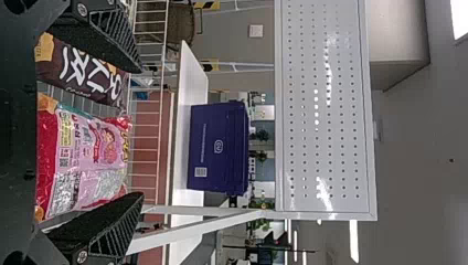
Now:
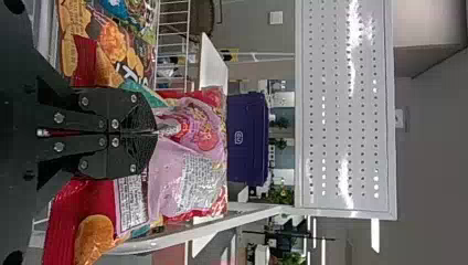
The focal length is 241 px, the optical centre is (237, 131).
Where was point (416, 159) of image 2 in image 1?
[390, 168]
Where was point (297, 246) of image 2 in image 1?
[278, 260]
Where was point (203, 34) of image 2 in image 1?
[183, 42]
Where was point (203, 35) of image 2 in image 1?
[183, 43]
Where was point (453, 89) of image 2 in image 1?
[419, 102]
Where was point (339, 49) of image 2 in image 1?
[317, 52]
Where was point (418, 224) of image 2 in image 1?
[394, 232]
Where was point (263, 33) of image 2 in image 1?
[243, 45]
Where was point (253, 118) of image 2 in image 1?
[233, 127]
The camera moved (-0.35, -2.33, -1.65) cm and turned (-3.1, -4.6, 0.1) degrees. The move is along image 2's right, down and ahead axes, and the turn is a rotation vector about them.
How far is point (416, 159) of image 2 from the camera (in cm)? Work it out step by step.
Same point in image 1: (390, 168)
Lens distortion: small
Corrected for the turn = (390, 168) rotated by (3.1, 4.6, -0.1) degrees = (418, 156)
Shift in y = 156 - 159 = -3 px, too small to triangulate
Depth ≈ 254.5 cm
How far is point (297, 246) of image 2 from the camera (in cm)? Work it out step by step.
Same point in image 1: (278, 260)
Lens distortion: small
Corrected for the turn = (278, 260) rotated by (3.1, 4.6, -0.1) degrees = (297, 246)
Shift in x = 297 - 297 = 0 px, too small to triangulate
Depth ≈ 658.1 cm
